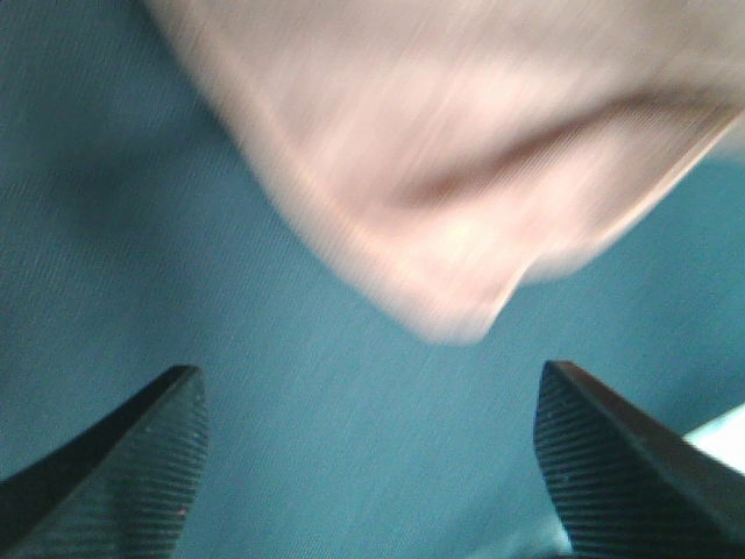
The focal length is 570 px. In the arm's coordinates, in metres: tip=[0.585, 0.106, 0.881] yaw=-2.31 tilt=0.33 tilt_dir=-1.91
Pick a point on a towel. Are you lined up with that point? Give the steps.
Towel: pixel (466, 150)
Spot straight below the gripper: (266, 248)
Gap right in the image ≈ 0.095 m
Gap up in the image ≈ 0.044 m
Image right, in the arm's axes = (cos(yaw), sin(yaw)) = (cos(-2.31), sin(-2.31)) = (-0.674, -0.739)
Image up, in the arm's axes = (-sin(yaw), cos(yaw)) = (0.739, -0.674)
Move = gap right × image right + gap up × image up = 0.095 × (-0.674, -0.739) + 0.044 × (0.739, -0.674) = (-0.032, -0.100) m
New position = tip + move = (0.585, 0.106) + (-0.032, -0.100) = (0.553, 0.006) m
Length of the move = √((-0.032)² + (-0.100)²) = 0.105 m
Lined up (within 0.02 m)? 0.105 ≥ 0.02, so no
